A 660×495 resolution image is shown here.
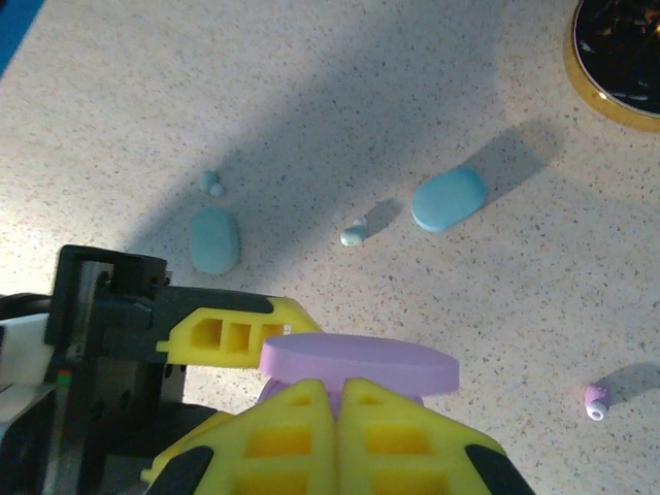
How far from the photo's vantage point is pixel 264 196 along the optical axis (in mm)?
379

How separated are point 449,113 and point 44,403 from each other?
0.344 metres

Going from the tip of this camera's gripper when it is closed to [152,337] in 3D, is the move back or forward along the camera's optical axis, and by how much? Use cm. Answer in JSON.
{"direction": "forward", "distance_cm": 4.1}

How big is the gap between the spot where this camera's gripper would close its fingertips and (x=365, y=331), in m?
0.248

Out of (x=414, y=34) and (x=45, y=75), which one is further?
(x=45, y=75)

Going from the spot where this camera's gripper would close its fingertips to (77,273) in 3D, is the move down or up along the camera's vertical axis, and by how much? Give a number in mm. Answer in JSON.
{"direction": "up", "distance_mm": 27}

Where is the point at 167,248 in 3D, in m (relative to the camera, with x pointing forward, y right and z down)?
(0.392, -0.160, -0.004)

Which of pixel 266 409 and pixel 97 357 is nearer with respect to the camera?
pixel 266 409

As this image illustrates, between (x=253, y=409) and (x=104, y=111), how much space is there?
0.470 metres

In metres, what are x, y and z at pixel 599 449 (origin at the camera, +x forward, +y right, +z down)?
(0.287, 0.193, 0.142)

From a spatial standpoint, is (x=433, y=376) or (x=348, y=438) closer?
(x=348, y=438)

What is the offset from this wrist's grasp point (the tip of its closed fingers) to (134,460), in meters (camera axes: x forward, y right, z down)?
(0.037, -0.065, 0.033)

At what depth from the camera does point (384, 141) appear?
0.363 m

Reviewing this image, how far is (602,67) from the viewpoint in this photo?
31.3cm

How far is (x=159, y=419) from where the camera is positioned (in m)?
0.165

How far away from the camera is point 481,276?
325 mm

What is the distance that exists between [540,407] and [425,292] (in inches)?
4.72

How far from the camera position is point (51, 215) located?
43.0 cm

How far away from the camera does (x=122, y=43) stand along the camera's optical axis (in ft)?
1.478

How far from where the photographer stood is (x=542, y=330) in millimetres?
308

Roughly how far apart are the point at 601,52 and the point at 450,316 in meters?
0.240

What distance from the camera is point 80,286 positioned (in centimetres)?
13.7

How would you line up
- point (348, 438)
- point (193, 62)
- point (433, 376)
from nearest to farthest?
point (348, 438)
point (433, 376)
point (193, 62)

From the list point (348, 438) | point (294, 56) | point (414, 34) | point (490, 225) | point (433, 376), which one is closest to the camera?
point (348, 438)

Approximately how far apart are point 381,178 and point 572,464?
26.3cm

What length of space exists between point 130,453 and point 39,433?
27 millimetres

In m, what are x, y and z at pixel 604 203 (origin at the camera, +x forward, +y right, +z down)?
(0.314, 0.215, -0.038)
